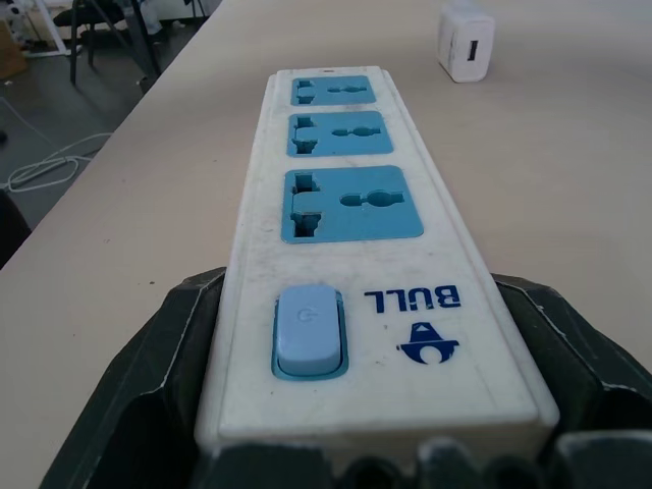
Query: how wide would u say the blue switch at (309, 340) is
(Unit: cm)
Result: 1.1 centimeters
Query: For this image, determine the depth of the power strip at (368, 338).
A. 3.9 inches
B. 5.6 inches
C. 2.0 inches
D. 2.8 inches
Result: D.
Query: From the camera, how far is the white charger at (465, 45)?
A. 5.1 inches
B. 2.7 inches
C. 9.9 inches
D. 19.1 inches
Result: C.
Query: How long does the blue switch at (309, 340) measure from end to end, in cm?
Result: 1.6 centimeters
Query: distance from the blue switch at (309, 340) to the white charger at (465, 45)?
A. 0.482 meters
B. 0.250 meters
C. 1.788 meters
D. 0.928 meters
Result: B.
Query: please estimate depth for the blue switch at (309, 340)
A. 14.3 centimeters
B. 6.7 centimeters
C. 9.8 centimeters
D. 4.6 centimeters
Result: B.
